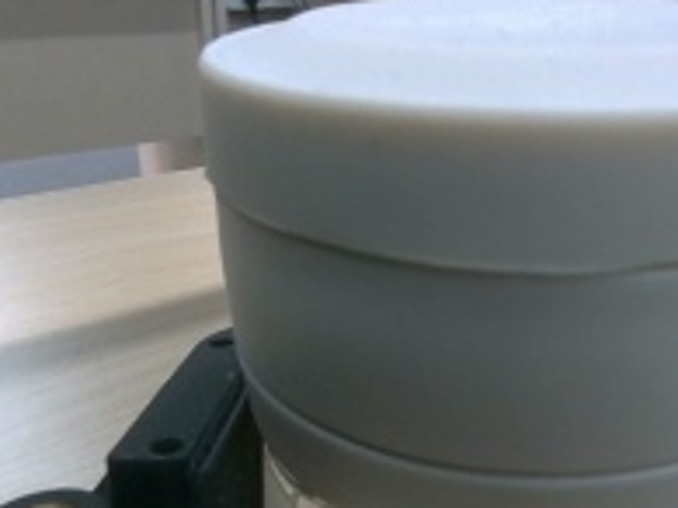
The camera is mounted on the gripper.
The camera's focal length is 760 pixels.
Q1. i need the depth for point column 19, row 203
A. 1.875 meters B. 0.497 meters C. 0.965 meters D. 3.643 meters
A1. B. 0.497 meters

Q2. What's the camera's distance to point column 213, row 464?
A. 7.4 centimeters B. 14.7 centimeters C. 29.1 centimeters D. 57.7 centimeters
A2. A. 7.4 centimeters

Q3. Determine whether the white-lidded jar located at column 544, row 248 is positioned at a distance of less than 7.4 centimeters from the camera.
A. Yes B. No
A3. A. Yes

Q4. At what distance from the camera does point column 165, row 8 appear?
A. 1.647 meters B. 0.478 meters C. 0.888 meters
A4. A. 1.647 meters

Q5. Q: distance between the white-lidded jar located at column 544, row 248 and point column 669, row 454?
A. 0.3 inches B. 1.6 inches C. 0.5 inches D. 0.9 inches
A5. D. 0.9 inches

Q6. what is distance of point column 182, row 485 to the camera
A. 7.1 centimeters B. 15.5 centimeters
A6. A. 7.1 centimeters

